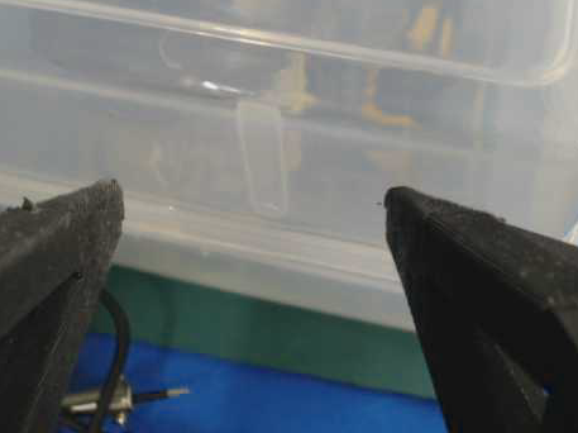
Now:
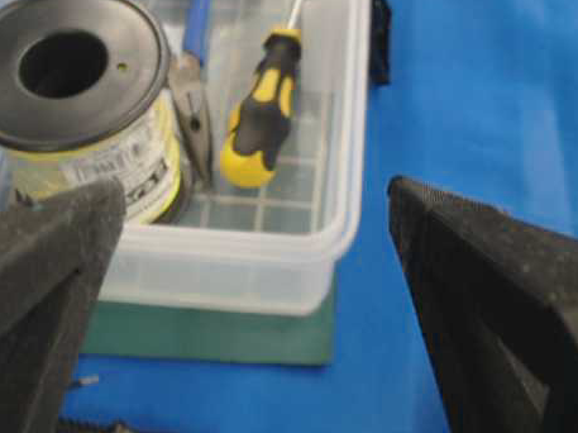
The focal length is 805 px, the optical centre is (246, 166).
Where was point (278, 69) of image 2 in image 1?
[438, 6]
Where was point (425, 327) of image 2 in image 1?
on the gripper
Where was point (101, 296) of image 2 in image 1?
[195, 279]
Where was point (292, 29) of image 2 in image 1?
out of view
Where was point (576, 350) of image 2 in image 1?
on the gripper
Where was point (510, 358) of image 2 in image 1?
on the gripper
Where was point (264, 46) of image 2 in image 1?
out of view
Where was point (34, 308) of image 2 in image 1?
on the gripper
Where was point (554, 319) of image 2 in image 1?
on the gripper
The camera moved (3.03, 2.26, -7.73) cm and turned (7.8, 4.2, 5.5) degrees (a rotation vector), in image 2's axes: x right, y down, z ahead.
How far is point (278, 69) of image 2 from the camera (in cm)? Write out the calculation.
Match in image 1: (438, 6)
Lens distortion: small
With the camera's turn undone = (438, 6) rotated by (-7.8, -4.2, -5.5) degrees = (363, 105)
Shift in x = 363 - 278 = 85 px
Pixels from centre = 363 - 246 = 117 px
Depth = (focal length * move right - pixels from centre * move ahead) / shift = (805 * 3.03 - 117 * (-7.73)) / 85 = (2439.15 - (-904.41)) / 85 = 3343.56 / 85 = 39.3 cm
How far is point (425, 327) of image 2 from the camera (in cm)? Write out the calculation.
Match in image 1: it moves with the camera, so can't triangulate
Depth ~ 14.2 cm
